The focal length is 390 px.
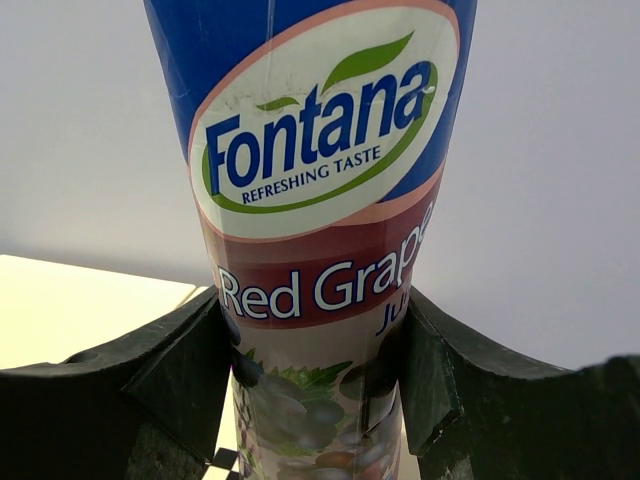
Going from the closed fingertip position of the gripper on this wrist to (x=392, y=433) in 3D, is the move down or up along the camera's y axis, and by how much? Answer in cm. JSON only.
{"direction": "down", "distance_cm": 4.4}

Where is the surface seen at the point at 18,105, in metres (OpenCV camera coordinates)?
(-0.278, -0.119, 0.349)

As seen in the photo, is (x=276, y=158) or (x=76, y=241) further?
(x=76, y=241)

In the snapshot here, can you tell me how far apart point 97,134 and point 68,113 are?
3.0 cm

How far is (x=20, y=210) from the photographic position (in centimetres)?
39.5

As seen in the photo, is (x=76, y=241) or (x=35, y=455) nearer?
(x=35, y=455)

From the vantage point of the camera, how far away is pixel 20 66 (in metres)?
0.333

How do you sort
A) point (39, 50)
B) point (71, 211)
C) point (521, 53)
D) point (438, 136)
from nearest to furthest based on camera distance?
point (438, 136) → point (521, 53) → point (39, 50) → point (71, 211)

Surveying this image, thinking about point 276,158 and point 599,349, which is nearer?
point 276,158

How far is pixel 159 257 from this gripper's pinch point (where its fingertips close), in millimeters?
285

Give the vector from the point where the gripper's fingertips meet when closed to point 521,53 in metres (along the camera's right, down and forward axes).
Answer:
(0.139, -0.146, 0.118)

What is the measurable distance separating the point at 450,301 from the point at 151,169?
293mm

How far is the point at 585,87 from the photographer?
0.879 ft

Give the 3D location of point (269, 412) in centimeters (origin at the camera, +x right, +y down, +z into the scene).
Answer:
(-1.6, 4.7, 10.6)

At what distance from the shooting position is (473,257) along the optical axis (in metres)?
0.332

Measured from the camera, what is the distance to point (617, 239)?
0.303 metres

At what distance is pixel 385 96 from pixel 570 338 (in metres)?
0.355

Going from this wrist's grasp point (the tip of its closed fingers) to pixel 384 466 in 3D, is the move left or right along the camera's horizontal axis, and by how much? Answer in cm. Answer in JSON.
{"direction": "right", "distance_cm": 2.4}

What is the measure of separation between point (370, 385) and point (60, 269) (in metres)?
0.394

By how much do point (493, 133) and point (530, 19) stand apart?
0.250 ft

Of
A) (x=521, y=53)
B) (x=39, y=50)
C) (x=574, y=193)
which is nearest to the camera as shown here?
(x=521, y=53)

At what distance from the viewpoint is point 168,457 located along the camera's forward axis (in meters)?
0.082

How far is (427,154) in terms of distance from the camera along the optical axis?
0.251ft

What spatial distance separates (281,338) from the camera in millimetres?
91

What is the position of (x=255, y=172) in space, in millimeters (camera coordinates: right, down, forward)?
(-13, -12, 70)

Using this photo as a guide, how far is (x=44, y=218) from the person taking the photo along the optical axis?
0.394 m
